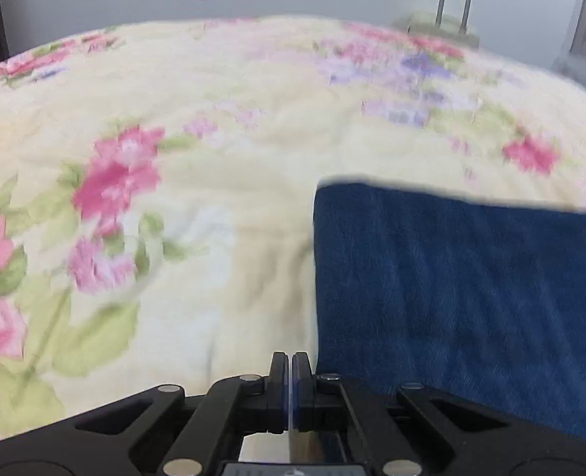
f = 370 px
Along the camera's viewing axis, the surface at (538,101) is 0.529 m out.
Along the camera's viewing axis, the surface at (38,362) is 0.167 m out.
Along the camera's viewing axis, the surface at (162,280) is 0.217 m out.
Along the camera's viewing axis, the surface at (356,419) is 0.075 m out.
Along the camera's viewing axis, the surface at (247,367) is 0.182 m out.
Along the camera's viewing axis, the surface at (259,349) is 0.190 m out.
